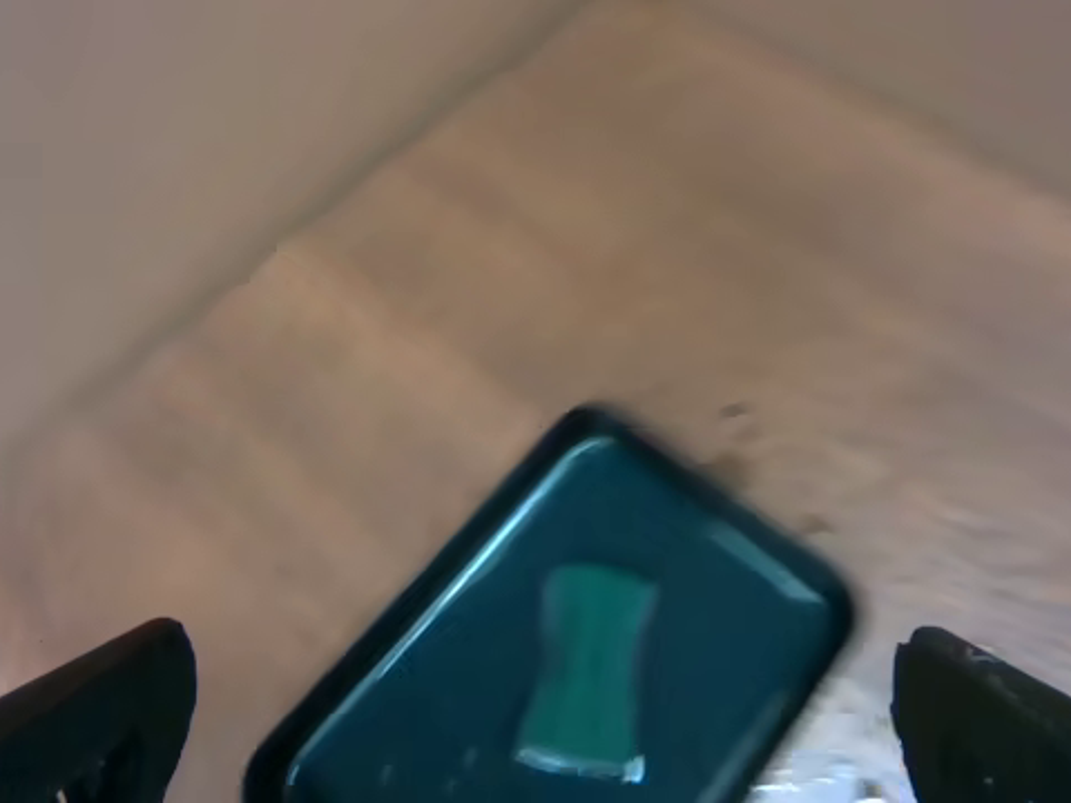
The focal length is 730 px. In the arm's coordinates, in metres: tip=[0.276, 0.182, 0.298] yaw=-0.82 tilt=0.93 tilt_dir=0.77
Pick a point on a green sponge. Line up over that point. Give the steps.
Green sponge: at (587, 665)
Going straight down, the gripper lands at: (558, 745)
Offset right in the picture ≈ 0.015 m
Offset up in the picture ≈ 0.038 m
Picture right, in the arm's axes = (cos(yaw), sin(yaw)) = (cos(-0.82), sin(-0.82)) = (0.682, -0.731)
Picture up, in the arm's axes = (-sin(yaw), cos(yaw)) = (0.731, 0.682)
Move = offset right * picture right + offset up * picture up = 0.015 * (0.682, -0.731) + 0.038 * (0.731, 0.682) = (0.038, 0.015) m
Goal = tip + move = (0.276, 0.182) + (0.038, 0.015) = (0.314, 0.197) m
Length of the move = sqrt(0.038^2 + 0.015^2) = 0.041 m
Lined up already (within 0.02 m)? 0.041 >= 0.02, so no
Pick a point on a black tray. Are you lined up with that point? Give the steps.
Black tray: at (431, 692)
Going straight down, the gripper lands at: (558, 745)
Offset right in the picture ≈ -0.066 m
Offset up in the picture ≈ 0.025 m
Picture right, in the arm's axes = (cos(yaw), sin(yaw)) = (cos(-0.82), sin(-0.82)) = (0.682, -0.731)
Picture up, in the arm's axes = (-sin(yaw), cos(yaw)) = (0.731, 0.682)
Move = offset right * picture right + offset up * picture up = -0.066 * (0.682, -0.731) + 0.025 * (0.731, 0.682) = (-0.027, 0.065) m
Goal = tip + move = (0.276, 0.182) + (-0.027, 0.065) = (0.249, 0.247) m
Length of the move = sqrt((-0.027)^2 + 0.065^2) = 0.070 m
Lined up (within 0.02 m)? 0.070 >= 0.02, so no
